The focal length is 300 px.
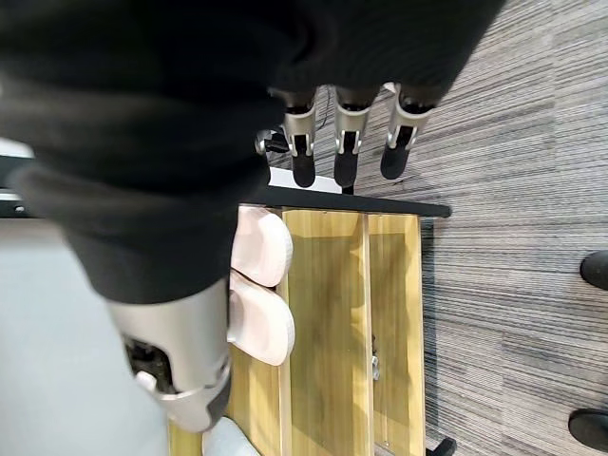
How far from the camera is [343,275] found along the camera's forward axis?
517mm

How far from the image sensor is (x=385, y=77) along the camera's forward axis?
0.066m

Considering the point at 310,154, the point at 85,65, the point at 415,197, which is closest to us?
the point at 85,65

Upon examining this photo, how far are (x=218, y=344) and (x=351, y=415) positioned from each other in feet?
1.772

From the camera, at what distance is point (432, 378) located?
2.265 ft

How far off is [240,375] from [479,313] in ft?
1.621

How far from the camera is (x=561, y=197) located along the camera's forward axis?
510mm

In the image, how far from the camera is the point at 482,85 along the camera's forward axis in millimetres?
594

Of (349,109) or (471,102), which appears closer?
(349,109)

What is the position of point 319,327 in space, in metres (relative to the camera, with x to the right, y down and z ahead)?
(0.055, 0.160, 0.545)

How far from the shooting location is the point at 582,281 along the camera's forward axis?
1.618 ft

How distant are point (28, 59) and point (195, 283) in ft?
0.126

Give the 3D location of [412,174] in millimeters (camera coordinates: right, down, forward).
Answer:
(293, -157, 710)

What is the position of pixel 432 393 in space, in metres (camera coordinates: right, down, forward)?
(0.332, 0.358, 0.691)

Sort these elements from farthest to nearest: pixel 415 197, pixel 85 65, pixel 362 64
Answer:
1. pixel 415 197
2. pixel 362 64
3. pixel 85 65

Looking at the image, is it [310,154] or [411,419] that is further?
[411,419]

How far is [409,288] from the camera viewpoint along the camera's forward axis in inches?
24.54

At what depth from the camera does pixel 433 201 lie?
0.675 m

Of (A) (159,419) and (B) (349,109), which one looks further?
(A) (159,419)

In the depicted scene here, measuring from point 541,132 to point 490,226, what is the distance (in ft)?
0.602

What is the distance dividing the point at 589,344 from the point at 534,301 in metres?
0.098

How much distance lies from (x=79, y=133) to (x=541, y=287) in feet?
2.293

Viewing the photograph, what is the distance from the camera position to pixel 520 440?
22.11 inches
